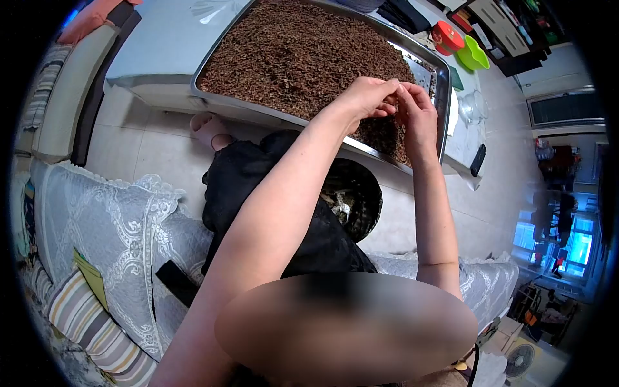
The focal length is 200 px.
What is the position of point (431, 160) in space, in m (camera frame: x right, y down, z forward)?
(0.195, -0.062, 0.278)

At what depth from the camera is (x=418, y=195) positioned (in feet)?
1.071

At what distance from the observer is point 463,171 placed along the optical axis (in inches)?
20.36

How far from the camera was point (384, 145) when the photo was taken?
1.277 feet

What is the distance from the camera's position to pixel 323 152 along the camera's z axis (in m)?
0.235

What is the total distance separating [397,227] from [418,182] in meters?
0.681

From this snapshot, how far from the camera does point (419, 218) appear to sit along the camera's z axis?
1.101 ft

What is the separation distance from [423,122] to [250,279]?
0.336 metres

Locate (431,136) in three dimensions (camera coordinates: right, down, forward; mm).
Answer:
(197, -102, 271)

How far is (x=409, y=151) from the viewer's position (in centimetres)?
31.2

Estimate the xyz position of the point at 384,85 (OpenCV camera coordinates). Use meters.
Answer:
(0.112, -0.172, 0.253)

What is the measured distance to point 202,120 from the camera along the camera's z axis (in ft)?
1.963

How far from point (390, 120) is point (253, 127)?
50.5 centimetres

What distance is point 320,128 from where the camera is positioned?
0.229 metres

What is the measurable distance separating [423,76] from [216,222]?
60.8 centimetres

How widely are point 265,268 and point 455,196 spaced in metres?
1.258

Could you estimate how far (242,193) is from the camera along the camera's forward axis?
24.5 centimetres
